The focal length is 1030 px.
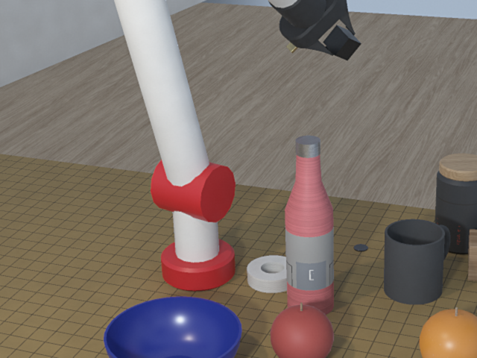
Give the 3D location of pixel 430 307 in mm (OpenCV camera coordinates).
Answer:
(246, 164, 1321)

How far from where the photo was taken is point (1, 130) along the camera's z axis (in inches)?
173.75

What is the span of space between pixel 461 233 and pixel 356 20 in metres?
4.451

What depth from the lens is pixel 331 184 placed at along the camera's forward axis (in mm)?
3766

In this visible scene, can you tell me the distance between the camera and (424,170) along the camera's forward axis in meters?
3.847

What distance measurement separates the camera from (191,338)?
1253 millimetres

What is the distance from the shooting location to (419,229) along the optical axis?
53.72 inches

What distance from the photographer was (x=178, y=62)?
4.084 ft

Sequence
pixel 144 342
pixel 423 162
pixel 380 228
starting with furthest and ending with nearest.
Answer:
pixel 423 162 > pixel 380 228 > pixel 144 342

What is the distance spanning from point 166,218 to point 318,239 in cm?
38.4

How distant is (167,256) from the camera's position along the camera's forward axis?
1.404 metres

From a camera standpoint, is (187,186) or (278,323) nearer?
(278,323)

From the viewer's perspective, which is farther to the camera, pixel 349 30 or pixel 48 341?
pixel 349 30

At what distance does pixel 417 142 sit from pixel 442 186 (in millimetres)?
2716

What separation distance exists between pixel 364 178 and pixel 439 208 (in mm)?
2374

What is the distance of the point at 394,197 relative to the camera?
3.645m

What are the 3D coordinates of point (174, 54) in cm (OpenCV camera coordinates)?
(-7.7, -14.8, 123.4)
